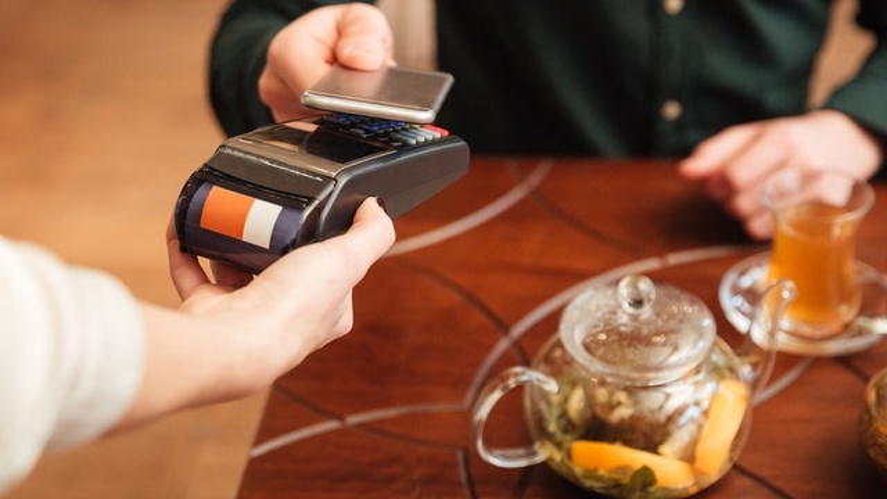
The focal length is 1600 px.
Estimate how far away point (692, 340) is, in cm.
80.2
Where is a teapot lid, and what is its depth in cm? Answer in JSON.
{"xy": [638, 331], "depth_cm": 80.6}
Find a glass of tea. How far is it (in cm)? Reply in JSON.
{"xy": [817, 247], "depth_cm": 92.7}
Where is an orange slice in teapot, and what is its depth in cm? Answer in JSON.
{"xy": [632, 462], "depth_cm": 79.7}
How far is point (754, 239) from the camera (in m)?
1.035
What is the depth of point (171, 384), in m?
0.660
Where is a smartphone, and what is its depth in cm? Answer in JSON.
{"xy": [381, 93], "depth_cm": 82.3}
